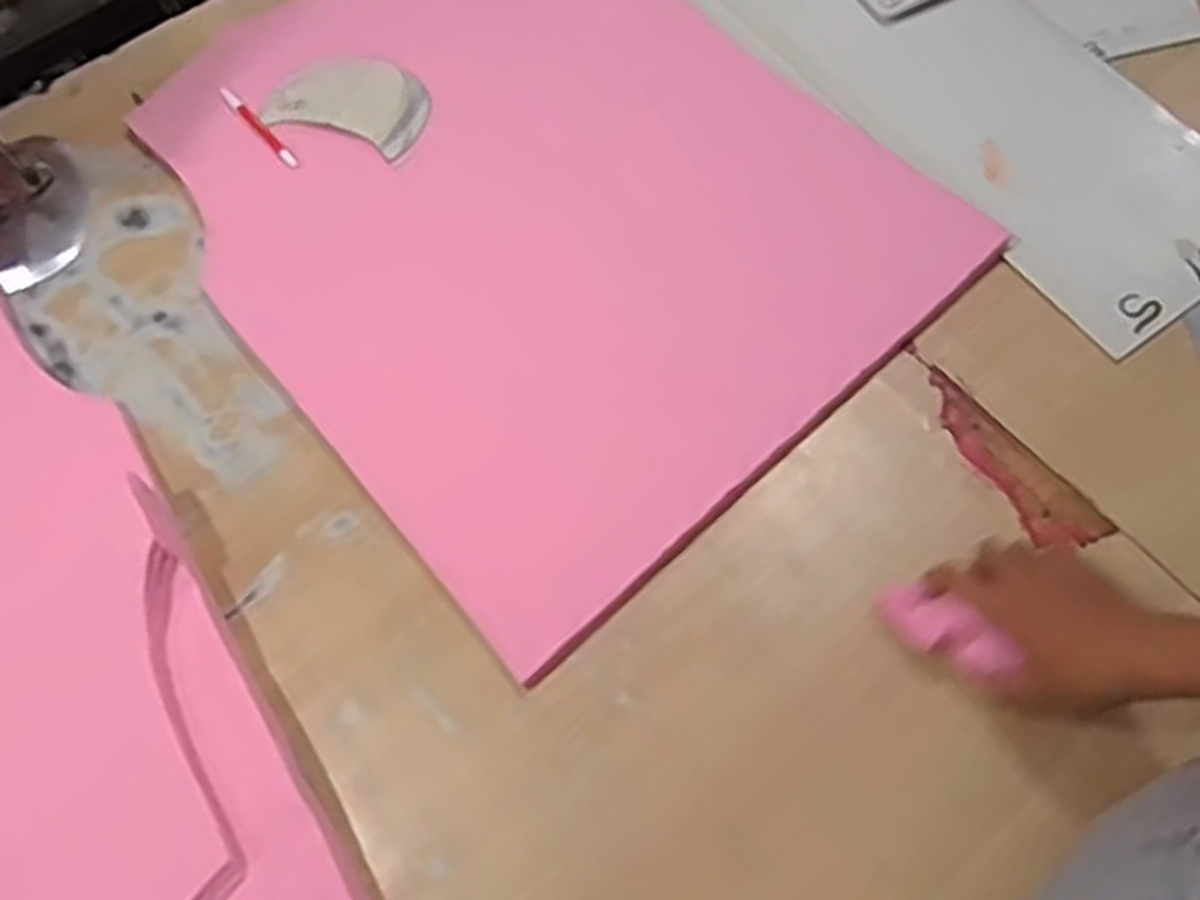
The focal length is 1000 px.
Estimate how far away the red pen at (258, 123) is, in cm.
102.5
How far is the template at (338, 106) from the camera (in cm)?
103.1
